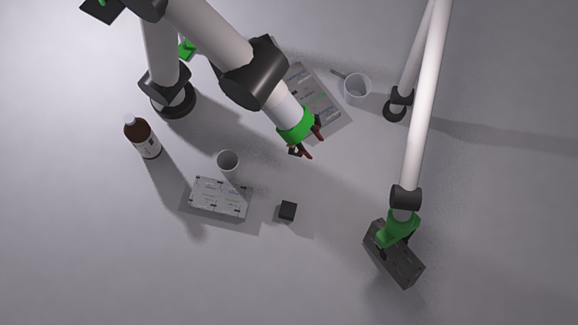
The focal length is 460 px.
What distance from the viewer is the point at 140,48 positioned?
1.509 meters

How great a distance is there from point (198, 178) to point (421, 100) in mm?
669

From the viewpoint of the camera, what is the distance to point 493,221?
1.335m

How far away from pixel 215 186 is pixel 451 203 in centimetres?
69.8

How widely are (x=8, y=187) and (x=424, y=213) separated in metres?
1.222

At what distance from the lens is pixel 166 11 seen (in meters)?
0.861

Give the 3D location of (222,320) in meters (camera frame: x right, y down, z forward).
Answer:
(-0.180, 0.426, 1.227)

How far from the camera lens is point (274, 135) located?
1.414m

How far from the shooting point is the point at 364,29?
5.091 ft

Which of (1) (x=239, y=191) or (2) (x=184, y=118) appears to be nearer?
(1) (x=239, y=191)

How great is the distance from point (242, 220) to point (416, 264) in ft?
1.616

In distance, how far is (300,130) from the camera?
105.4cm

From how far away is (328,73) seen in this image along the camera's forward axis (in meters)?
1.491

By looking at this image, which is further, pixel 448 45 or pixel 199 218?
pixel 448 45

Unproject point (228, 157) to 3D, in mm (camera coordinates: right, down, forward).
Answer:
(-174, -14, 1315)

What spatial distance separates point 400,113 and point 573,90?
595 millimetres

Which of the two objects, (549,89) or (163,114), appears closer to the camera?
(163,114)

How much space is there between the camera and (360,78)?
1.411 metres

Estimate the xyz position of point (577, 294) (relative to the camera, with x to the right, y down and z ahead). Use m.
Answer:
(0.803, 0.367, 1.270)

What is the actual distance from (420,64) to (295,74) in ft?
1.348

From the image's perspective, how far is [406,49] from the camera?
1.528m
